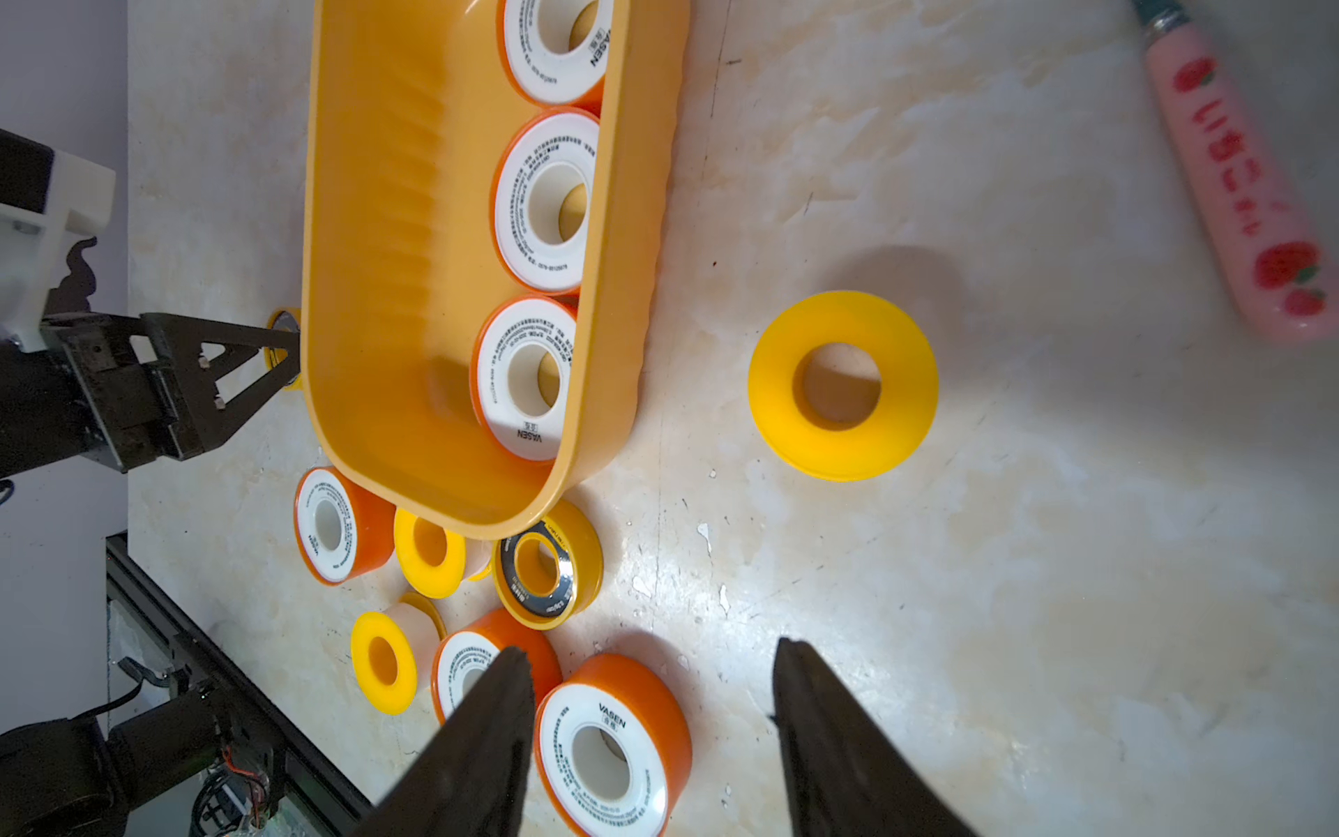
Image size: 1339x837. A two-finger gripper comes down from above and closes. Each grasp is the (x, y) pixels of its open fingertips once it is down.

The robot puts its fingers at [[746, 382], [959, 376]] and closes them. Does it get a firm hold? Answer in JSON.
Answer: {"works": true}

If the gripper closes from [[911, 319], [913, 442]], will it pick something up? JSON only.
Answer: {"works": false, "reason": "too_narrow"}

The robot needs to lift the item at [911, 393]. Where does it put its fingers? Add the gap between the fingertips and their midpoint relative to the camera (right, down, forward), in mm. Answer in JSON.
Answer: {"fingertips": [[811, 274], [872, 501]], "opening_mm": 80, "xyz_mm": [68, -7, 171]}

